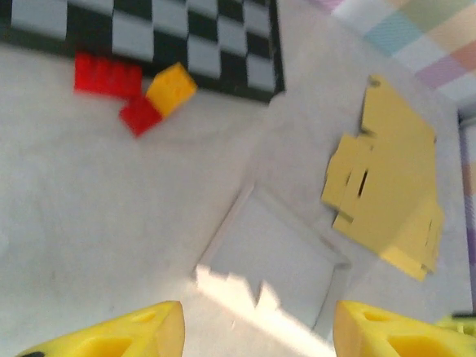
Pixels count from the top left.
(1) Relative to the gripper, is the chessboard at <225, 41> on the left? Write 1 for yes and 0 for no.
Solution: 1
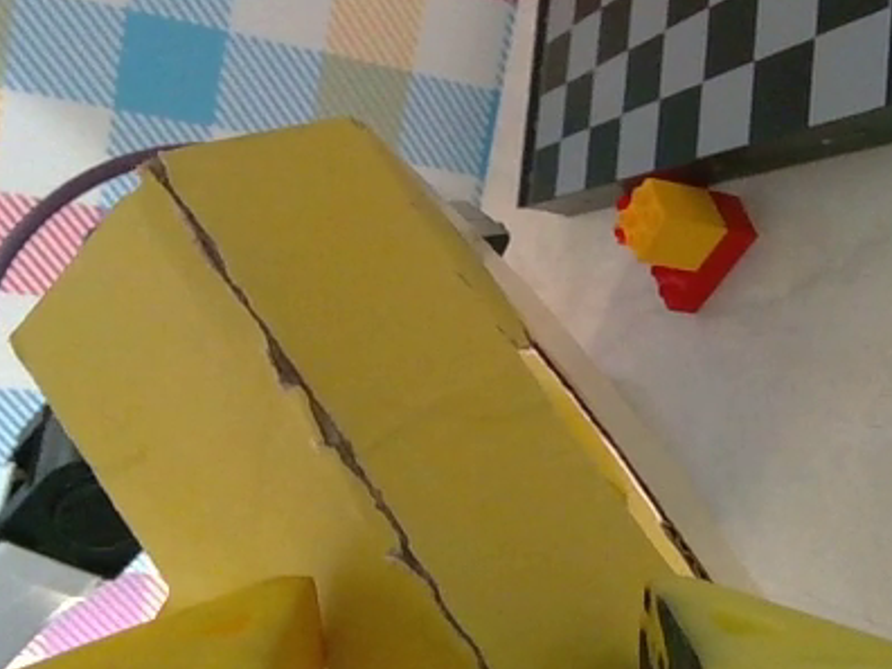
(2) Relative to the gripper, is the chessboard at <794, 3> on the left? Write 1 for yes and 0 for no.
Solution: 0
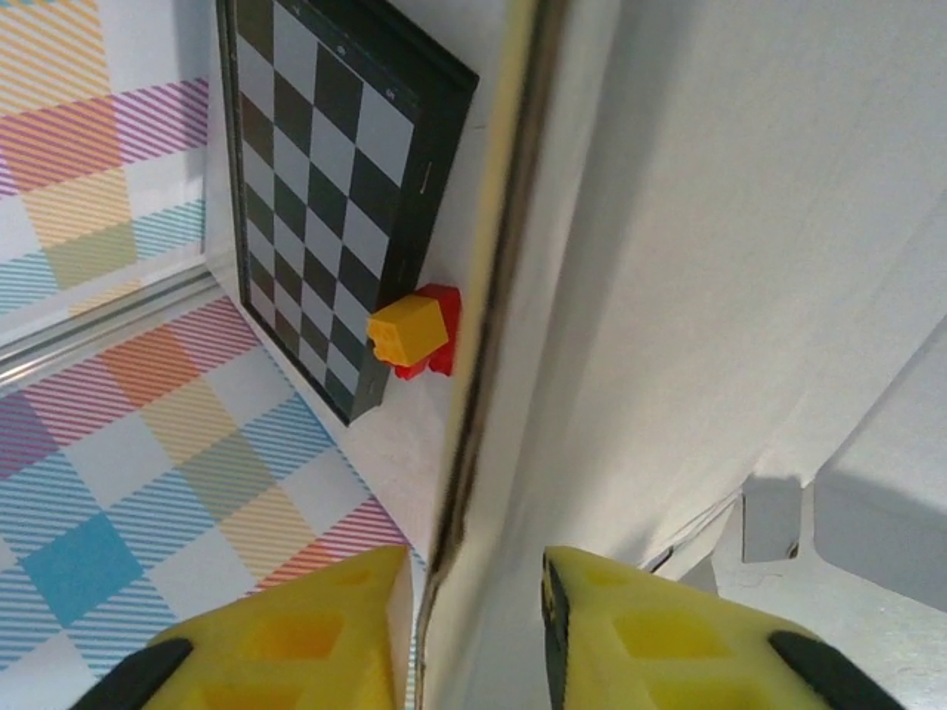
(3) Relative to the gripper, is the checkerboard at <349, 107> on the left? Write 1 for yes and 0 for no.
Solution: 1
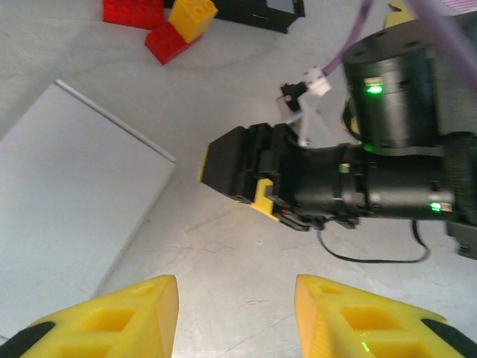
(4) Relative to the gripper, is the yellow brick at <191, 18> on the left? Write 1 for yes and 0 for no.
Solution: 1
